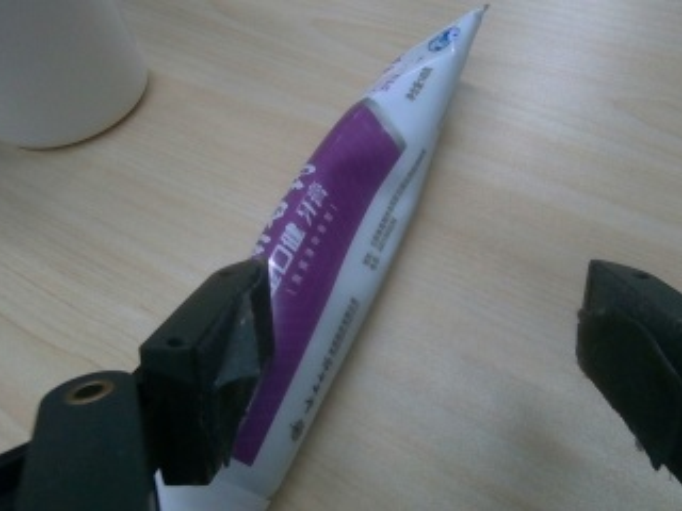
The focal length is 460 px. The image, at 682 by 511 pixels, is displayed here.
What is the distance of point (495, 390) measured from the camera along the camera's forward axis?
0.407 ft

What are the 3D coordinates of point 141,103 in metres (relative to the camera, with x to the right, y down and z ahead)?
(-0.087, -0.067, 0.210)

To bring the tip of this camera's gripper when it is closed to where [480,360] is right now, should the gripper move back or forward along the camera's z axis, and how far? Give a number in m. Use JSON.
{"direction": "forward", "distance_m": 0.018}

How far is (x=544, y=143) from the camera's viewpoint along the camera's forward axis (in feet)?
0.556

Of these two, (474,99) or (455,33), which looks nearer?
(455,33)

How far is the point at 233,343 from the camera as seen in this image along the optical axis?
7.3 cm

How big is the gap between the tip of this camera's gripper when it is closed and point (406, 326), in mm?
30

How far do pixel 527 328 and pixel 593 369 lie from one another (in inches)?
1.89

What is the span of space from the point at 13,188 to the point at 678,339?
0.722 ft

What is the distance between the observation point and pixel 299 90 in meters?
0.203

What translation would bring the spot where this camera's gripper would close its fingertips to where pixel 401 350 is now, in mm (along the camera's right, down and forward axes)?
(-1, 19, 23)

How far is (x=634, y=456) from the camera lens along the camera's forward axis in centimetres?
11.0

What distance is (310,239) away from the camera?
123 millimetres

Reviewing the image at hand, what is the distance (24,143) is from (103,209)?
0.165 ft

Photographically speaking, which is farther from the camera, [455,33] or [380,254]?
[455,33]

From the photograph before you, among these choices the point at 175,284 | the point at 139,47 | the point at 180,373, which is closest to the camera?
the point at 180,373

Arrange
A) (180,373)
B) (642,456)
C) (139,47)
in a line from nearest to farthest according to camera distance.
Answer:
1. (180,373)
2. (642,456)
3. (139,47)

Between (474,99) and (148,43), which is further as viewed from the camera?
(148,43)

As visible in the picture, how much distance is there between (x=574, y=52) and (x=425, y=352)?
0.156m

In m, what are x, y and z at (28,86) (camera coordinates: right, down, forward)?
(-0.110, -0.060, 0.174)

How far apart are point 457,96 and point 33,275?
0.560 feet

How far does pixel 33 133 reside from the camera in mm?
190

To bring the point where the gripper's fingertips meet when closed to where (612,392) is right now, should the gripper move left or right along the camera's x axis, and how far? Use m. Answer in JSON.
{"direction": "right", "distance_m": 0.031}

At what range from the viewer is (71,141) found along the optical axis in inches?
7.68

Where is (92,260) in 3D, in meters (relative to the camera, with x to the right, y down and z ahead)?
(-0.085, 0.002, 0.166)

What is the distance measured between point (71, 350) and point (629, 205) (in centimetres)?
18.7

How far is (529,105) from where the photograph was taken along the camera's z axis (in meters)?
0.181
